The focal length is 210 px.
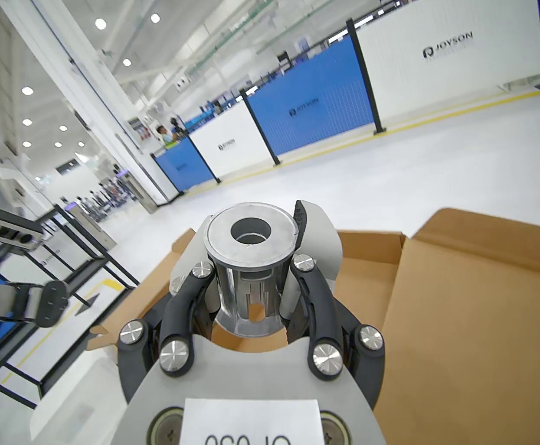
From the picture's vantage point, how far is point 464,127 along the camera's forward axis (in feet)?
5.68

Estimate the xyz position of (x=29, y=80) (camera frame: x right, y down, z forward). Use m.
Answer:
(-4.297, -2.549, 3.080)

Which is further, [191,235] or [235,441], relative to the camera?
[191,235]

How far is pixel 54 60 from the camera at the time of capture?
7.743 feet

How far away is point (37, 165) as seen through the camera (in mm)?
4108

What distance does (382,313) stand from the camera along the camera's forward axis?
302mm

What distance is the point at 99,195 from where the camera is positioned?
14.540 ft

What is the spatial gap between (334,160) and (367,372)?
2513 millimetres

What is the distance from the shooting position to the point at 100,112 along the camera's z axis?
2.96 metres

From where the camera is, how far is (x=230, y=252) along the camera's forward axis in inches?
3.60

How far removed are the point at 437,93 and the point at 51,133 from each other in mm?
6998

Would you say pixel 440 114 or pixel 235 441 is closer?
pixel 235 441

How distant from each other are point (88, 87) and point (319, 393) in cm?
441.2

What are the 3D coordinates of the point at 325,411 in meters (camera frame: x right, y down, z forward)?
(0.013, 0.047, 0.052)

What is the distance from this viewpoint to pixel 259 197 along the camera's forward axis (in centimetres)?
253.3

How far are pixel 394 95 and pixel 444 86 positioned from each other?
0.46 meters

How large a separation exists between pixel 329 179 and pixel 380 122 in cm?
99.2

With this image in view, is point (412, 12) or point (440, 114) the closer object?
point (412, 12)

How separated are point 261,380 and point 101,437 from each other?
1.628 feet

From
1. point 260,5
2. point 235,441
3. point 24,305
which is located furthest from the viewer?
point 260,5

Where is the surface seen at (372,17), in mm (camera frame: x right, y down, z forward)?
(953, -1897, 1845)

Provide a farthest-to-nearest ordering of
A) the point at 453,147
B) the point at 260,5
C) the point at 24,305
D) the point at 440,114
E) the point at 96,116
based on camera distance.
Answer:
1. the point at 260,5
2. the point at 96,116
3. the point at 440,114
4. the point at 453,147
5. the point at 24,305

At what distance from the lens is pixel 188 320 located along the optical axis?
0.07m
